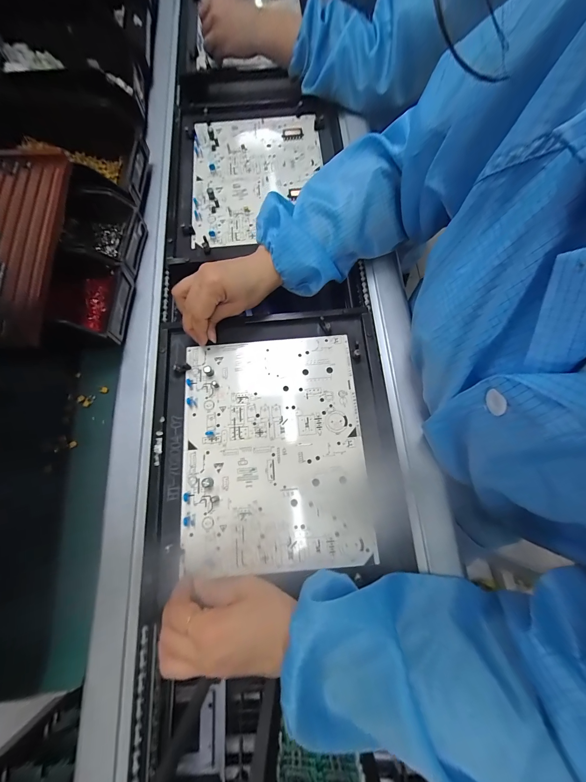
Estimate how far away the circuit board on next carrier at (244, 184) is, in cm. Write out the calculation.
Endpoints: (253, 118), (253, 244)
Real size: about 20.1 cm
Size in the image = 244 - 118 = 126 px
Focal length: about 290 px
Depth = focal length * real size / size in the image = 290 * 20.1 / 126 = 46.3 cm
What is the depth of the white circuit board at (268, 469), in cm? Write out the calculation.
Endpoints: (275, 339), (275, 575)
Real size: about 27.5 cm
Size in the image = 575 - 339 = 236 px
Depth = focal length * real size / size in the image = 290 * 27.5 / 236 = 33.8 cm
